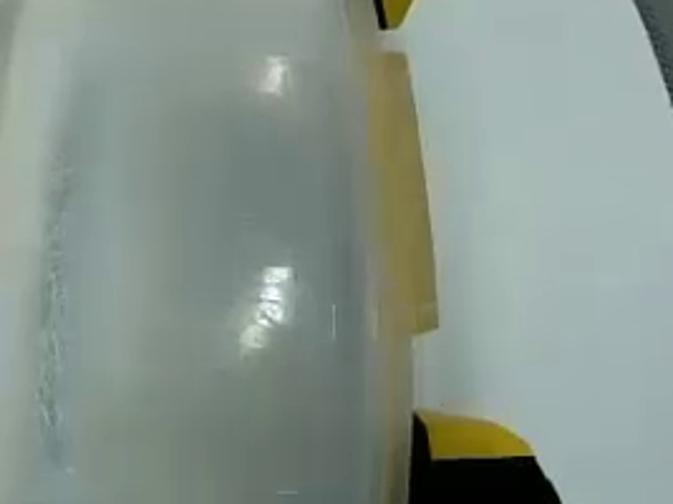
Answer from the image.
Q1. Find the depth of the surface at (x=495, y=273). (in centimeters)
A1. around 18.0 centimeters

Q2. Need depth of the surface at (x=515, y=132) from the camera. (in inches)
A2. around 7.6 inches

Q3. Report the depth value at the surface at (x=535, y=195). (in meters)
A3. around 0.187 meters

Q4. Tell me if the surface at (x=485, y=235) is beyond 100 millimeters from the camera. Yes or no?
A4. yes

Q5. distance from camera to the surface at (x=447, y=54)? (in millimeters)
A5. around 198 millimeters

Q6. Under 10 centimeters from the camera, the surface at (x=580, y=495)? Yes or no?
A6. no

